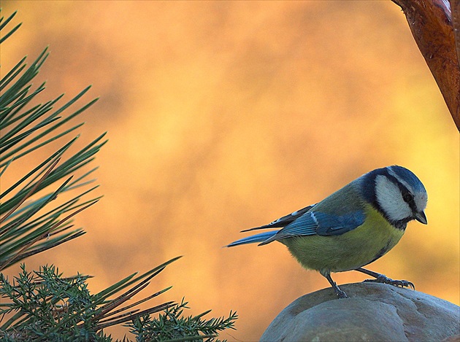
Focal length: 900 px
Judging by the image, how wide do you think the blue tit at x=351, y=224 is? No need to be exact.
5 cm
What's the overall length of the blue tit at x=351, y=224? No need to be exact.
11 cm
